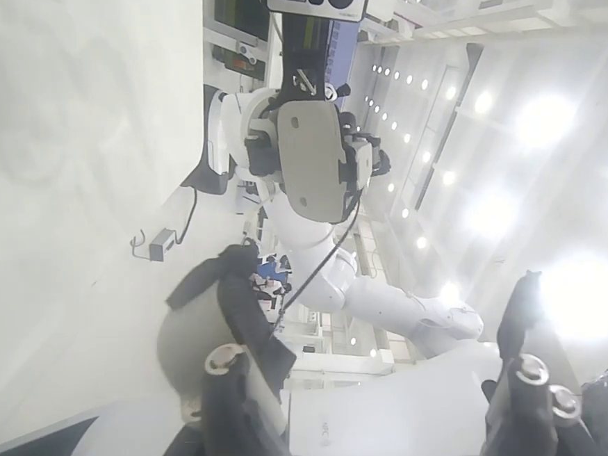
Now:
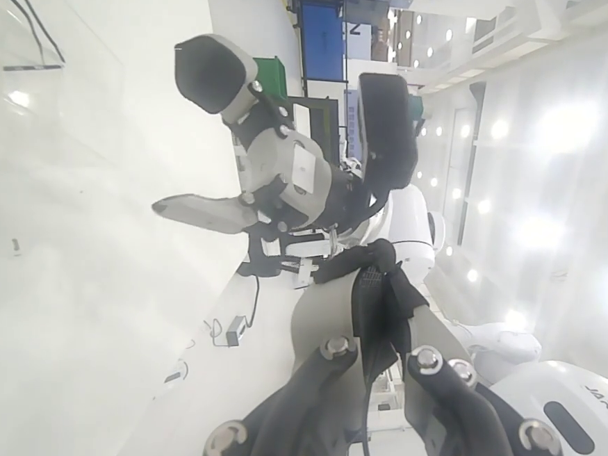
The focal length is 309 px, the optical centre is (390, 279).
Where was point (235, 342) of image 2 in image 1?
[159, 256]
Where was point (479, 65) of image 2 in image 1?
[482, 25]
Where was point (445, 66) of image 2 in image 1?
[448, 12]
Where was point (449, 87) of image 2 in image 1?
[447, 38]
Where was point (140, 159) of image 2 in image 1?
[82, 0]
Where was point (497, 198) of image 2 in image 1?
[463, 172]
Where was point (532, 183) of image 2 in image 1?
[499, 167]
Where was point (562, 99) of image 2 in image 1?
[549, 90]
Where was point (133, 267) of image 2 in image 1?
[59, 147]
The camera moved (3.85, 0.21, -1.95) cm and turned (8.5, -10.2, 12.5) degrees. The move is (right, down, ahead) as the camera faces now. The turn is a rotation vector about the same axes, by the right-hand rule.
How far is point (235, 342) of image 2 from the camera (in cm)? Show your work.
In image 1: (159, 256)
Lens distortion: small
Without the rotation = (159, 256) rotated by (-8.5, 10.2, -12.5) degrees = (238, 342)
Parallax in x = 238 − 235 = 3 px, too small to triangulate
Depth ≈ 236.1 cm
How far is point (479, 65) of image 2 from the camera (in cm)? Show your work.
In image 1: (482, 25)
Lens distortion: small
Without the rotation = (482, 25) rotated by (-8.5, 10.2, -12.5) degrees = (481, 65)
Parallax in x = 481 − 479 = 2 px, too small to triangulate
Depth ≈ 577.3 cm
